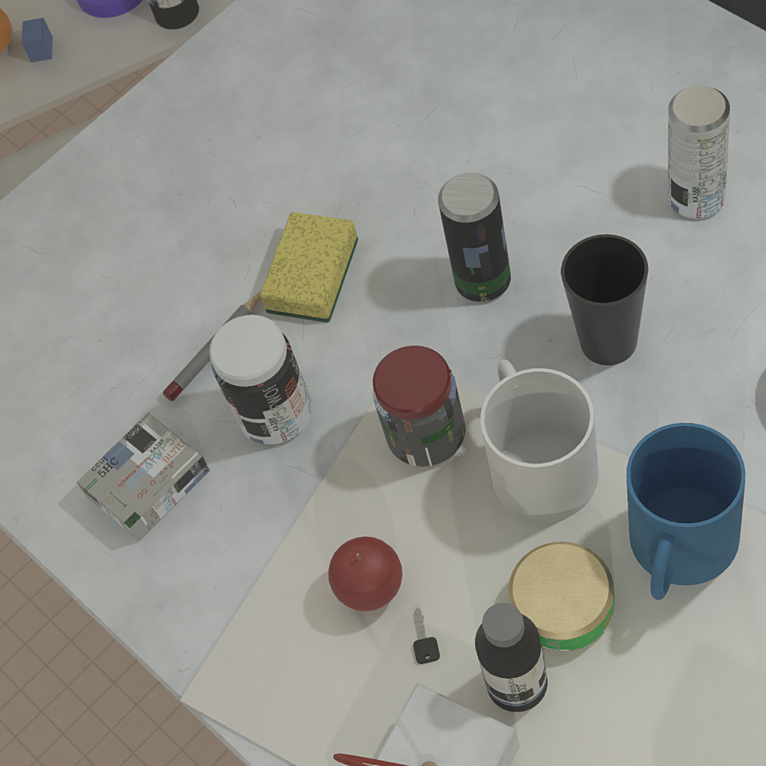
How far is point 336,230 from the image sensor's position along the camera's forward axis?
149.2 cm

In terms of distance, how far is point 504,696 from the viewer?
1.23 meters

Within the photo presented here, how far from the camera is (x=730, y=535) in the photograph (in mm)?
1238

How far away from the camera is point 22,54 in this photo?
2.07 metres

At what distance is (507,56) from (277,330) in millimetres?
452

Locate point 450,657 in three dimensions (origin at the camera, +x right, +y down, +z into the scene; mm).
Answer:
(55, 225, 1288)

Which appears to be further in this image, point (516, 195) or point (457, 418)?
point (516, 195)

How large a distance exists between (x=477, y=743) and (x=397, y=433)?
274mm

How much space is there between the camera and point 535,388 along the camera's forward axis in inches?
51.89

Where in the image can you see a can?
[698, 151]

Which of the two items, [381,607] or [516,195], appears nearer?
[381,607]

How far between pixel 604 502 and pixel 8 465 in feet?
1.79

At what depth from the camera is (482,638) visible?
117.9 centimetres

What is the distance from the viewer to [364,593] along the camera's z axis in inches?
50.33

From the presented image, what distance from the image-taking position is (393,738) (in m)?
1.21

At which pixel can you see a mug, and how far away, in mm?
(540,434), 1375 mm

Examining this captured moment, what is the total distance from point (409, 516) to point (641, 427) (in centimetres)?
21.7

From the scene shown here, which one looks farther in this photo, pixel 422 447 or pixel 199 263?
pixel 199 263

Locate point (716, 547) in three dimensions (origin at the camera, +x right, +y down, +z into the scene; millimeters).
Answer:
(262, 129, 1236)
